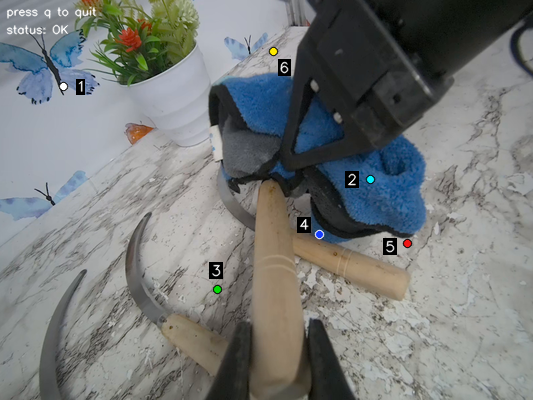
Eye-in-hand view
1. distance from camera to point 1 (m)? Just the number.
0.401
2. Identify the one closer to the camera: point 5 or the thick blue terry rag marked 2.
thick blue terry rag marked 2
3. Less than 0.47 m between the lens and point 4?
yes
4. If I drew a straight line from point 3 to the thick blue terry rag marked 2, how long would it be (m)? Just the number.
0.178
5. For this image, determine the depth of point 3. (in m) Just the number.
0.226
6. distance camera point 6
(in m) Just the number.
0.540
